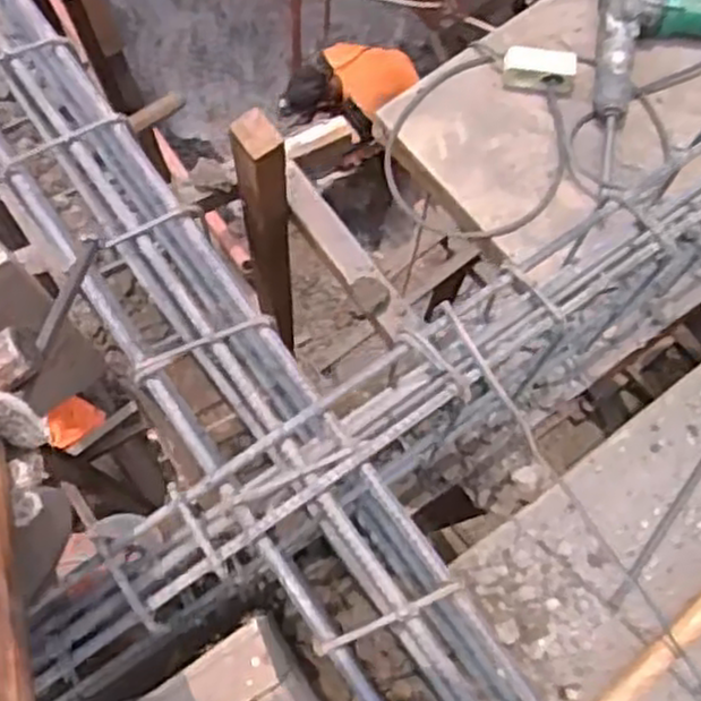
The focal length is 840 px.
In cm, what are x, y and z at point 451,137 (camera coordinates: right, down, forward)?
(15.4, -32.6, 127.7)

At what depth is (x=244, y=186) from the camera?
1.25m

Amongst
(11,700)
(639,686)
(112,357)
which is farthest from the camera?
(112,357)

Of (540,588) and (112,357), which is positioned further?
(112,357)

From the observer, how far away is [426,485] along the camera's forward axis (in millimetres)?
1174

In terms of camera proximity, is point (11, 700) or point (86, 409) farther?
point (86, 409)

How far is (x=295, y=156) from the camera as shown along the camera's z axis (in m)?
1.36

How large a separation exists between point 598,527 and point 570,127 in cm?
59.2

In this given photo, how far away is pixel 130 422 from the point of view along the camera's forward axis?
2364mm

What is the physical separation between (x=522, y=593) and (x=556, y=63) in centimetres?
77.0

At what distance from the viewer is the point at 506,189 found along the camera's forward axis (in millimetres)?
1252

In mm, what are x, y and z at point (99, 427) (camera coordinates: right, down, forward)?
(-691, 211, 2320)

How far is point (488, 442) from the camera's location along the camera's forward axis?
1.19m

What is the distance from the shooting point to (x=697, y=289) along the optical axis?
4.171ft

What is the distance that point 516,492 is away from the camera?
1178 mm

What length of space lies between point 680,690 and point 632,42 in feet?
2.98

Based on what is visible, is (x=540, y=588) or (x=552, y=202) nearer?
(x=540, y=588)

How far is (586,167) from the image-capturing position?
4.136 feet

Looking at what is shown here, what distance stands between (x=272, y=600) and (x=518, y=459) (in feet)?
1.29

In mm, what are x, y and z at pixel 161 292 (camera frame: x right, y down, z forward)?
(-273, -84, 1214)

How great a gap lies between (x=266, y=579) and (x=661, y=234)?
66.7 cm

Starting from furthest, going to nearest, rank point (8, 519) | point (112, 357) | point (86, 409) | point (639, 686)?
point (86, 409) → point (112, 357) → point (639, 686) → point (8, 519)

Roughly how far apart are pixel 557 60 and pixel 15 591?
1081mm
